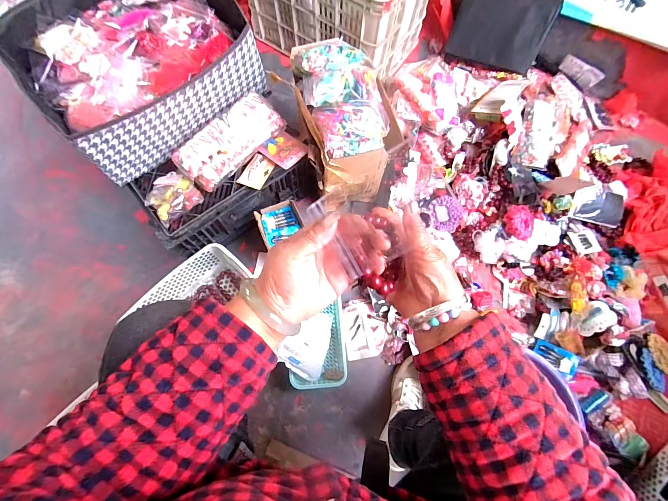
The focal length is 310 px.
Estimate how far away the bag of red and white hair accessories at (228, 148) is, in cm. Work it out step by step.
Edges: (187, 177), (269, 105)
Actual span ≈ 23.1 cm
Apparent span = √((269 - 187)² + (177 - 105)²) = 109 px
Depth = focal length · actual span / apparent span = 310 · 23.1 / 109 = 65.7 cm
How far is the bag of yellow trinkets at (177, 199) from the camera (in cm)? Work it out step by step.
Edges: (153, 209), (192, 181)
Actual span ≈ 10.0 cm
Apparent span = √((192 - 153)² + (209 - 181)²) = 48 px
Depth = focal length · actual span / apparent span = 310 · 10.0 / 48 = 64.6 cm
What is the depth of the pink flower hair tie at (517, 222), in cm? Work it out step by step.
Edges: (518, 204), (518, 240)
Actual span ≈ 9.3 cm
Apparent span = 240 - 204 = 36 px
Depth = focal length · actual span / apparent span = 310 · 9.3 / 36 = 80.1 cm
